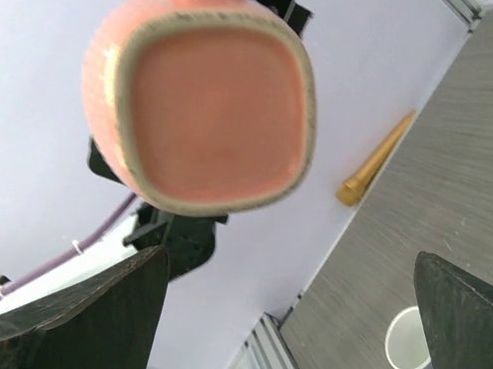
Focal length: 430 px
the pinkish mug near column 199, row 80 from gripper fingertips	7.1 centimeters.
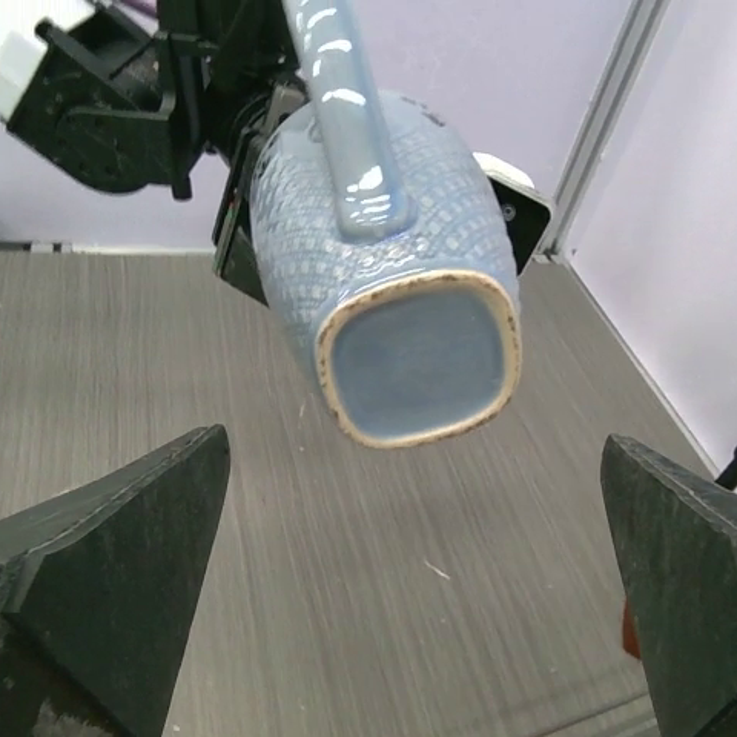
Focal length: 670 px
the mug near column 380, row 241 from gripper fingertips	4.7 centimeters.
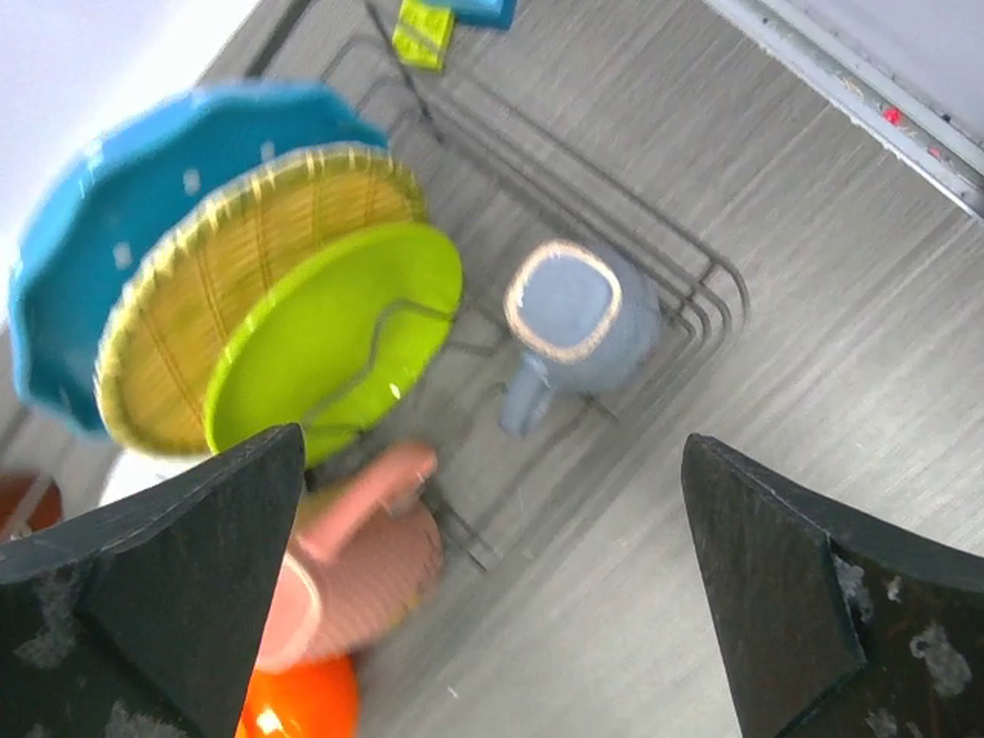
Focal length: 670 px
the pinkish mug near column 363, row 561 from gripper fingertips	17.7 centimeters.
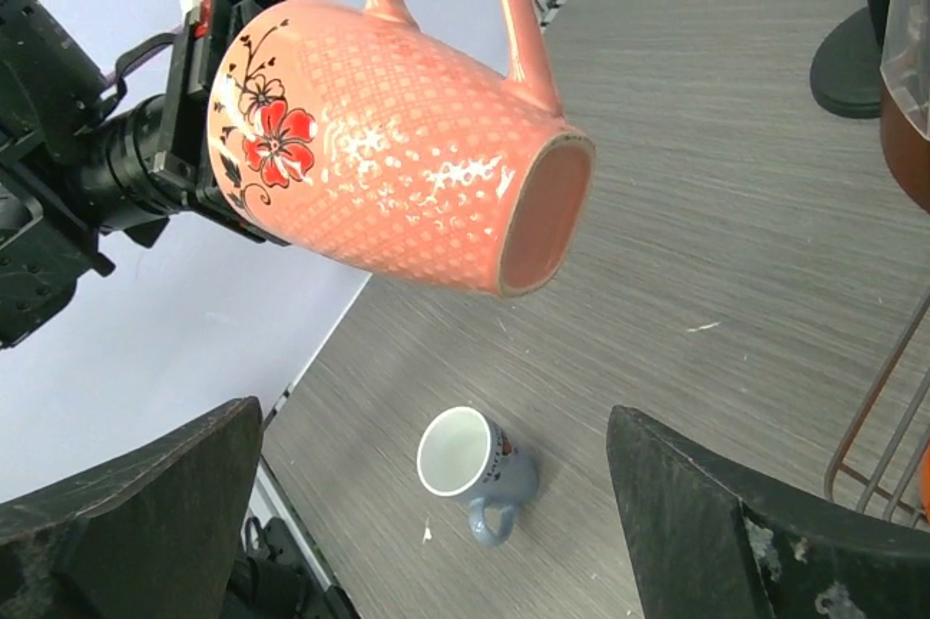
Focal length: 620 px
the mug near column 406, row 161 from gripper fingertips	6.7 centimeters.
